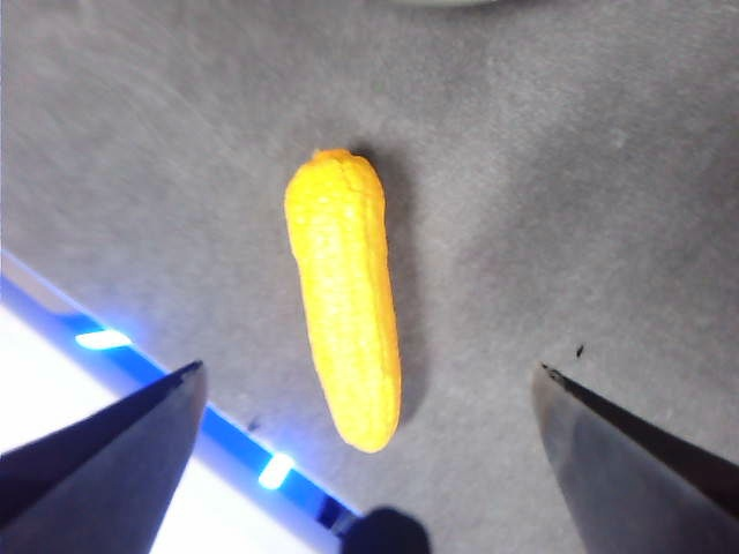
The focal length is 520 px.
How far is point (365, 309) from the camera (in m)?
0.223
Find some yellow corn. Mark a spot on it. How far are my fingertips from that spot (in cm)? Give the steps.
Where the fingertips would meet: pixel (378, 375), depth ≈ 13.4 cm
Yellow corn: pixel (335, 199), depth ≈ 21.7 cm
Forward = object depth - fingertip depth = 21.7 - 13.4 = 8.3 cm
Right of the fingertips ≈ -1.8 cm
Down from the fingertips ≈ -5.8 cm
Distance = √(forward² + right² + down²) = √(8.3² + (-1.8)² + (-5.8)²) = 10.3 cm
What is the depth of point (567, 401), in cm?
11.3
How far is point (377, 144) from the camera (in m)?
0.251
